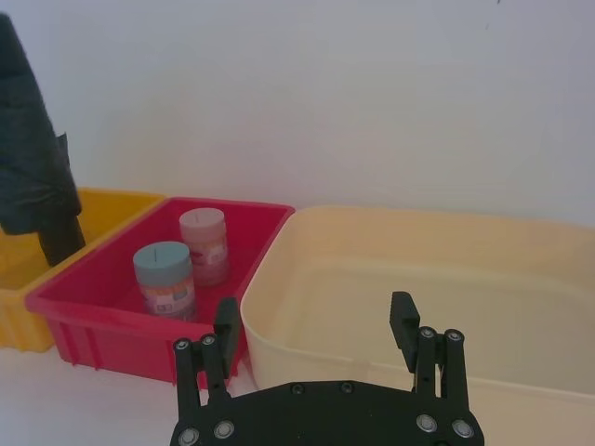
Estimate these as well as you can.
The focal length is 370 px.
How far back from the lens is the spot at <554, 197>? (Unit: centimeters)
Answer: 45.9
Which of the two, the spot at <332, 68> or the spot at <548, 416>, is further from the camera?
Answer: spot at <332, 68>
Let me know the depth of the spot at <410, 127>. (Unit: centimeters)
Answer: 46.3
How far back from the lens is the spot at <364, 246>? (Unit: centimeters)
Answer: 46.2
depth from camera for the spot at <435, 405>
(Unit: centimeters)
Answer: 10.5
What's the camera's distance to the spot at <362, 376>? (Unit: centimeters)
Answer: 21.6
